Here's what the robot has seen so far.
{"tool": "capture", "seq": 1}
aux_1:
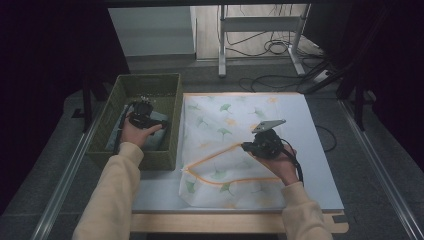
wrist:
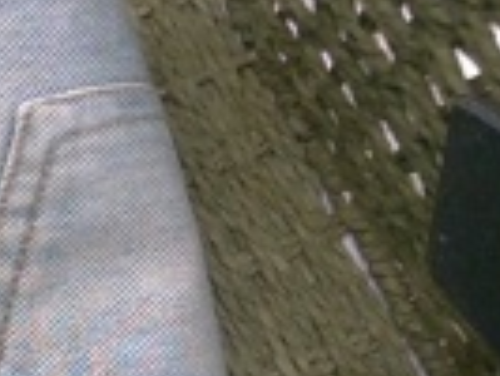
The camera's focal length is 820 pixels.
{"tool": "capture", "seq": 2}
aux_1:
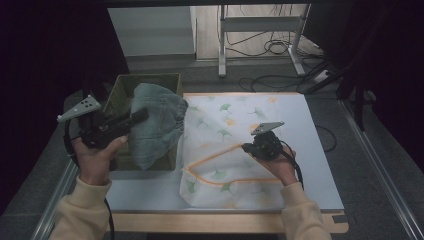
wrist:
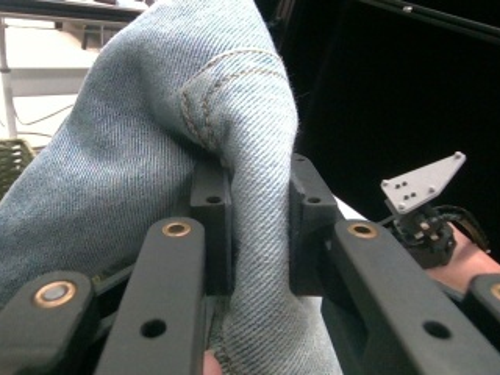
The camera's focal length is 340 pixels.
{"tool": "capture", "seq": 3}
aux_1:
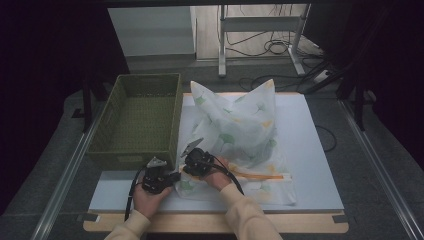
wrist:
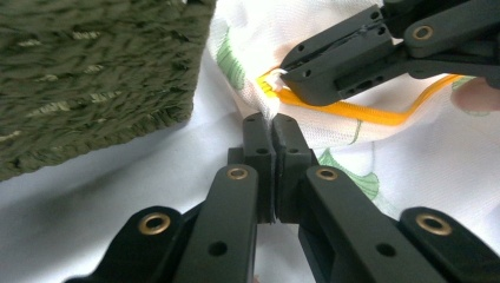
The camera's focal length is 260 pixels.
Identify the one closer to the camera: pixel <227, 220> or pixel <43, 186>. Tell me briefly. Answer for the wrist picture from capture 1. Out of pixel <227, 220> and pixel <43, 186>, closest to the camera is pixel <43, 186>.
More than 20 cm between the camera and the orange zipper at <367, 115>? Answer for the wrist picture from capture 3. Nope.
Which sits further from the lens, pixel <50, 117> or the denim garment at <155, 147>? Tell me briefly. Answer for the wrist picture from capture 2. Comparing pixel <50, 117> and the denim garment at <155, 147>, the more distant object is pixel <50, 117>.
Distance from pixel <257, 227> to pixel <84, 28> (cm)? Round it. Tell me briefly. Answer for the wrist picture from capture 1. The distance separating pixel <84, 28> and pixel <257, 227> is roughly 7 cm.
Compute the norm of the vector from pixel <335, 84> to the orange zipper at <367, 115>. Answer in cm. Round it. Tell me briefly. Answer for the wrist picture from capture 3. From pixel <335, 84> to the orange zipper at <367, 115> it is 4 cm.
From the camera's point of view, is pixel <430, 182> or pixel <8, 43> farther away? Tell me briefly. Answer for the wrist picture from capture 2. Given pixel <8, 43> and pixel <430, 182>, the farther one from the lens is pixel <8, 43>.
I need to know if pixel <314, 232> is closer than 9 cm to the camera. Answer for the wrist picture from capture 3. Yep.
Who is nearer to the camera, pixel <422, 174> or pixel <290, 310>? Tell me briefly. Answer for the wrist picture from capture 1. Looking at pixel <422, 174> and pixel <290, 310>, what sits nearer the lens is pixel <422, 174>.
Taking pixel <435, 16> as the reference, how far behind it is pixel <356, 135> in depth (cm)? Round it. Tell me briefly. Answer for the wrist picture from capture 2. Depth-wise, pixel <356, 135> exceeds pixel <435, 16> by 33 cm.
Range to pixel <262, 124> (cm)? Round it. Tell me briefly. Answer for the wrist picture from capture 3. Measured from the camera, pixel <262, 124> is 8 cm away.
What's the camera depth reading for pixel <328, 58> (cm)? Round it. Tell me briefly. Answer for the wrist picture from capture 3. The range from the camera to pixel <328, 58> is 8 cm.
